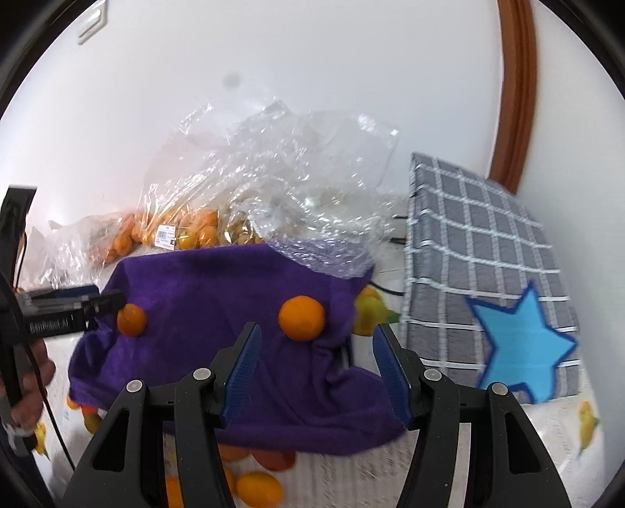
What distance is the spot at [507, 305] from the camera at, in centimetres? about 20.3 cm
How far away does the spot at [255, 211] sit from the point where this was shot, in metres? about 0.300 m
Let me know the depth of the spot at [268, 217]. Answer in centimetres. about 29.0 cm
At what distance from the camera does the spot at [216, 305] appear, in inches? about 10.2 in
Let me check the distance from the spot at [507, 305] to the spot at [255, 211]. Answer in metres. about 0.327 m
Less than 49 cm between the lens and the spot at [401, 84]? yes
